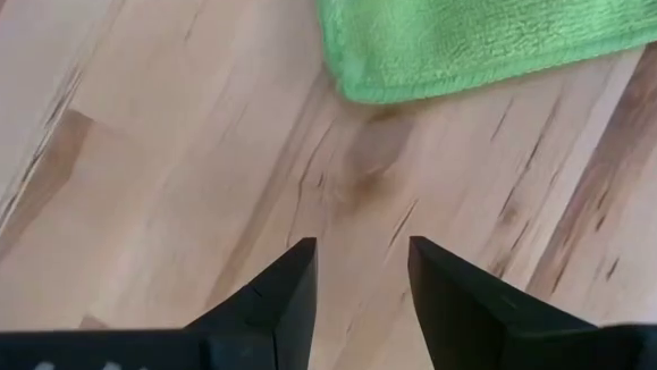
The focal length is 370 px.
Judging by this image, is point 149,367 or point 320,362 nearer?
point 149,367

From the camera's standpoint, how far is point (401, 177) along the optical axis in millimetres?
124

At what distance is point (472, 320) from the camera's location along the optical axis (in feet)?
0.22

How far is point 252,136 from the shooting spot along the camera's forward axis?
0.425ft

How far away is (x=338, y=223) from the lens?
125 millimetres

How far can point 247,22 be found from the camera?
133 mm

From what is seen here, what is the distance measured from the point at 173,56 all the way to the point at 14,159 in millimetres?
71

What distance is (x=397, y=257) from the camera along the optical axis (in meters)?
0.12

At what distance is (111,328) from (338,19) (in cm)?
13.4

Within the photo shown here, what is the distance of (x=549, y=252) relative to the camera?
0.388 ft

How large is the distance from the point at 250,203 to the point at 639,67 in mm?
138

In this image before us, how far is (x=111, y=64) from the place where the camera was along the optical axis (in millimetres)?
136

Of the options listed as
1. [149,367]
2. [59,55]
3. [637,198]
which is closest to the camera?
[149,367]

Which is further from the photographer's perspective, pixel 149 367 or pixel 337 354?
pixel 337 354

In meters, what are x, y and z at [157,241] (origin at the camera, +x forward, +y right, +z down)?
(0.130, -0.061, 0.020)

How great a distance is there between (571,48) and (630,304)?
85 mm

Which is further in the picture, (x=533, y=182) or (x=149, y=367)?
(x=533, y=182)

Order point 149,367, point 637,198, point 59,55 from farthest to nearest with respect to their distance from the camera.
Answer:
point 59,55
point 637,198
point 149,367

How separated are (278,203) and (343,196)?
2.2 centimetres

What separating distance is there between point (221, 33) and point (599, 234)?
0.480 ft

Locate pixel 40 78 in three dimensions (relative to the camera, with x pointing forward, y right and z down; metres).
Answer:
(0.138, -0.108, -0.040)

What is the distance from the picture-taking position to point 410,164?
0.408ft

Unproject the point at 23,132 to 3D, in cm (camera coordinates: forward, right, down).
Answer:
(13.7, -11.4, -2.0)
